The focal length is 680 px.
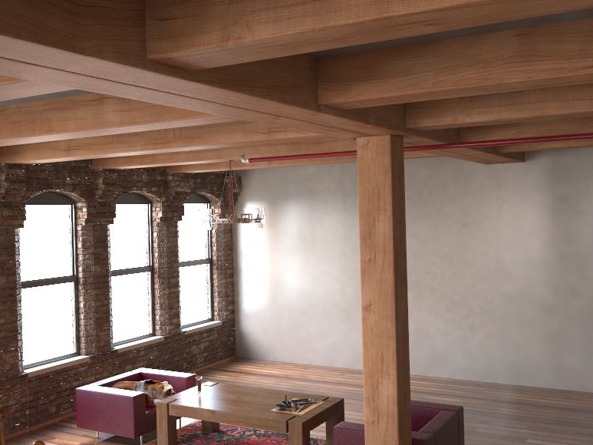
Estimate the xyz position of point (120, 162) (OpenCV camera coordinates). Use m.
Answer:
(-2.24, -0.77, 8.67)

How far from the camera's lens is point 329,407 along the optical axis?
6.78 meters

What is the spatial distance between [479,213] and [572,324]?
6.29 feet

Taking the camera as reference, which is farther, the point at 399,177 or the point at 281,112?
the point at 399,177

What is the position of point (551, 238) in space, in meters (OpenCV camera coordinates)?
(3.44, 0.21, 9.19)

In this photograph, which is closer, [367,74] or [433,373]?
[367,74]

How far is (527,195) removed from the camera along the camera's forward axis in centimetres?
932

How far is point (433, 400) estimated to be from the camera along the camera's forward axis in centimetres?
882

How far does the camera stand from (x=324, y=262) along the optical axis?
1089 centimetres

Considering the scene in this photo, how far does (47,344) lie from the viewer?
27.9 feet

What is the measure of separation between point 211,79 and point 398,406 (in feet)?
10.9

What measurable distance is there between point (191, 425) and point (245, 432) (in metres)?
0.73

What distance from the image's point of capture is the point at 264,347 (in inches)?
452

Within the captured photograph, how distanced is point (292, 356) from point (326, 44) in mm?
9159

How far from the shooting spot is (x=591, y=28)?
323 centimetres

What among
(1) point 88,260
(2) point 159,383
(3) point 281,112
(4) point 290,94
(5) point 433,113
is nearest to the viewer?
(4) point 290,94

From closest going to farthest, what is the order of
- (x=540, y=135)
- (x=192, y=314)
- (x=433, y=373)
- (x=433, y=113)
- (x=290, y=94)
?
1. (x=290, y=94)
2. (x=433, y=113)
3. (x=540, y=135)
4. (x=433, y=373)
5. (x=192, y=314)

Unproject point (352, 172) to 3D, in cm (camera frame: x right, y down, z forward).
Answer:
(87, -79, 1060)

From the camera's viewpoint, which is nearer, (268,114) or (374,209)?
(268,114)

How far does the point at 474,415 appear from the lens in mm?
8160

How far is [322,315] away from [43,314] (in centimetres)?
435

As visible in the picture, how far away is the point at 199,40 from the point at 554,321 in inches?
312

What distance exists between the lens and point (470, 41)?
3.51 m
